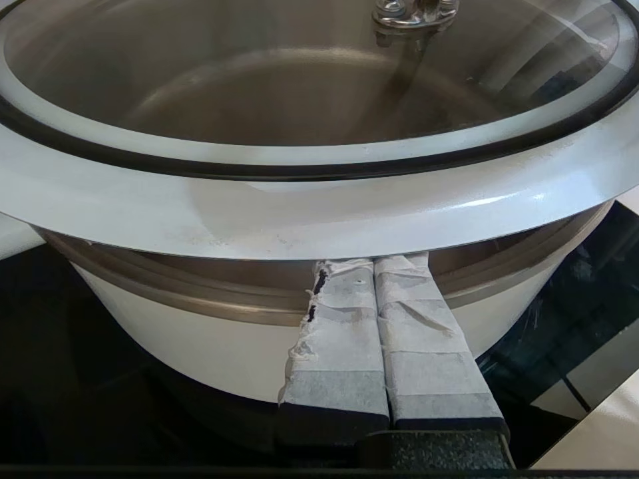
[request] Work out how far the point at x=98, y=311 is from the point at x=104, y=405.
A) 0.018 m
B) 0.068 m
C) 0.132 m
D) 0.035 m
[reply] B
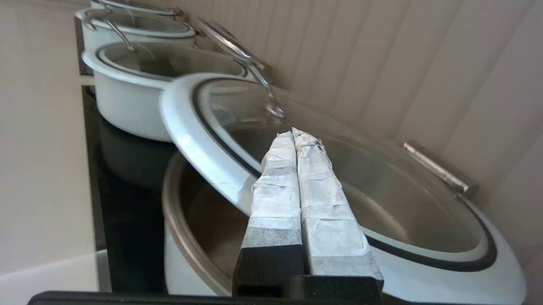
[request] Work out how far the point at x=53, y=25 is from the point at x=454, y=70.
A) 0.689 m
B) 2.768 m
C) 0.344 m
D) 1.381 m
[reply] D
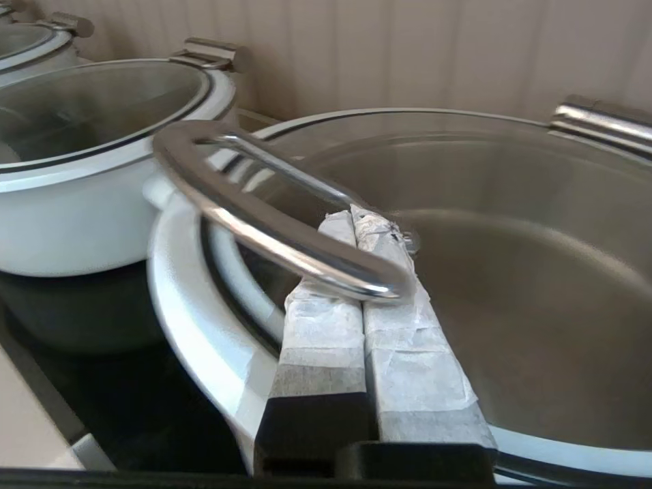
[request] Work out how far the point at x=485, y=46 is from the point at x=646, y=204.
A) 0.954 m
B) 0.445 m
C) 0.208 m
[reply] C
